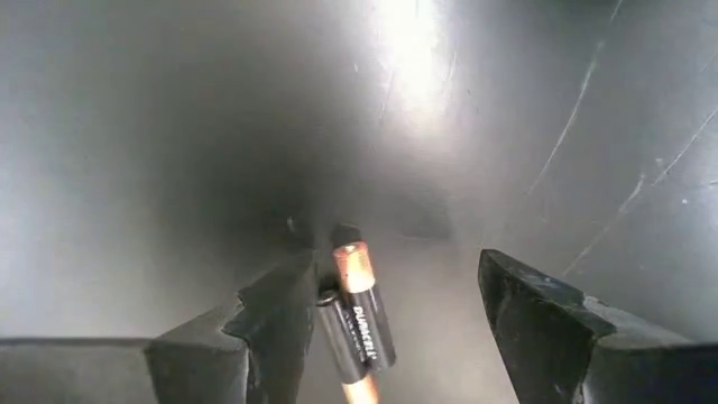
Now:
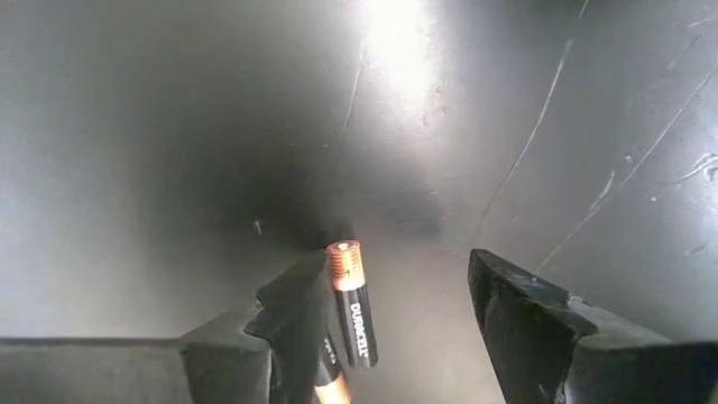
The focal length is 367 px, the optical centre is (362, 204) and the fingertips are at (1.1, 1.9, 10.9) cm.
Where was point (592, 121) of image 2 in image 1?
[623, 123]
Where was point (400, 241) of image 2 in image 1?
[419, 242]
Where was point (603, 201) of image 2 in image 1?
[632, 203]
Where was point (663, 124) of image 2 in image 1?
[696, 126]
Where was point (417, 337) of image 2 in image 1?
[435, 338]
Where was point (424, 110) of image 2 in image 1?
[457, 111]
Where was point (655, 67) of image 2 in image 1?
[688, 69]
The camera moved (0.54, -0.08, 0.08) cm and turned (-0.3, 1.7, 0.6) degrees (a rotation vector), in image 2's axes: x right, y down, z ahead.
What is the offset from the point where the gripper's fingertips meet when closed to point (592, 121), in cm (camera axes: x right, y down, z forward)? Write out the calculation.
In image 1: (623, 123)
Lens distortion: small, but there's too little parallax to triangulate reliably
Depth ~ 12.5 cm
Right of the camera = (x - centre x) * depth / focal length = (592 - 362) * 12.5 / 367 = 7.8 cm
Down from the camera = (y - centre y) * depth / focal length = (121 - 204) * 12.5 / 367 = -2.8 cm
From the fingertips = (right, down, depth) - fingertips = (7.8, -2.8, 12.5) - (1.1, 1.9, 10.9) = (6.7, -4.7, 1.6) cm
Would closing now pinch that exact spot? no
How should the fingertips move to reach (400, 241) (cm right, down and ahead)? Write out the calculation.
In image 1: (419, 242)
Lens distortion: small
Corrected for the turn = (419, 242) rotated by (0.3, -1.7, -0.6) degrees = (408, 239)
Shift in x = 408 - 400 = 8 px, too small to triangulate
Depth ~ 12.5 cm
Right of the camera = (x - centre x) * depth / focal length = (400 - 362) * 12.5 / 367 = 1.3 cm
Down from the camera = (y - centre y) * depth / focal length = (241 - 204) * 12.5 / 367 = 1.3 cm
From the fingertips = (right, down, depth) - fingertips = (1.3, 1.3, 12.5) - (1.1, 1.9, 10.9) = (0.2, -0.6, 1.6) cm
Would closing now pinch that exact spot? no
